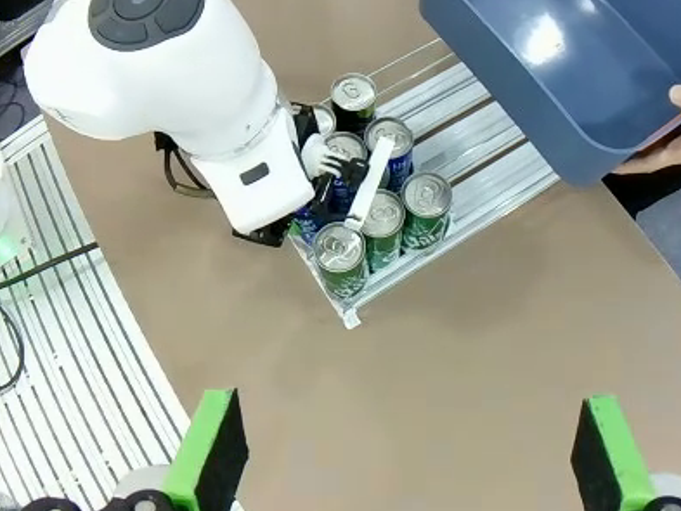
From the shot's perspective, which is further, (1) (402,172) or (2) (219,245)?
(2) (219,245)

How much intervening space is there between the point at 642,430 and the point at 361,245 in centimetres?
40.2

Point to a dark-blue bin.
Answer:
(570, 28)

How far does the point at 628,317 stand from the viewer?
27.56 inches

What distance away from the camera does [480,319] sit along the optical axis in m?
0.716

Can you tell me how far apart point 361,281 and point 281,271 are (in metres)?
0.137

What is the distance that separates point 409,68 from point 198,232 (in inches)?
14.21

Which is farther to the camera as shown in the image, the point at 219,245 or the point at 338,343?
the point at 219,245

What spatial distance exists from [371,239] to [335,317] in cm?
14.3

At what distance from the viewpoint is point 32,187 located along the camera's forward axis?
3.211ft

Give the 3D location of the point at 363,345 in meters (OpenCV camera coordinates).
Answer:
(0.025, 0.104, 0.718)

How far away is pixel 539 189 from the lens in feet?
2.487

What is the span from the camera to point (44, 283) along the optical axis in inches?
36.22

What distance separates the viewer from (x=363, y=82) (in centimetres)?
68.8

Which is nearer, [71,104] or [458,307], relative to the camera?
[71,104]

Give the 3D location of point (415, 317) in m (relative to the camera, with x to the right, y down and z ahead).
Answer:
(0.086, 0.073, 0.723)

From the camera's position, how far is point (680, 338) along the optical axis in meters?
0.687

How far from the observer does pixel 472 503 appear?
0.652m
